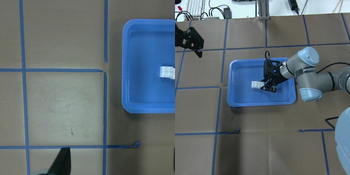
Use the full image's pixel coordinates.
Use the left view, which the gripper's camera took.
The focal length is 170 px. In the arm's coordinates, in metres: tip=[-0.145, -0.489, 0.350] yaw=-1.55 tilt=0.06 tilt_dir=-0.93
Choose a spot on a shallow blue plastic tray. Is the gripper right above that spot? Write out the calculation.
Shallow blue plastic tray: pixel (145, 54)
Going straight down, the gripper lands at: (108, 98)
Gap right in the image ~ 0.113 m
Gap up in the image ~ 0.131 m
Image right, in the arm's axes = (cos(yaw), sin(yaw)) = (cos(-1.55), sin(-1.55)) = (0.021, -1.000)
Image up, in the arm's axes = (-sin(yaw), cos(yaw)) = (1.000, 0.021)
Move = gap right * image right + gap up * image up = 0.113 * (0.021, -1.000) + 0.131 * (1.000, 0.021) = (0.133, -0.110) m
Target = tip + move = (-0.145, -0.489) + (0.133, -0.110) = (-0.012, -0.599) m
Length of the move = sqrt(0.133**2 + (-0.110)**2) = 0.173 m
Lined up (within 0.02 m)? 0.173 >= 0.02, so no
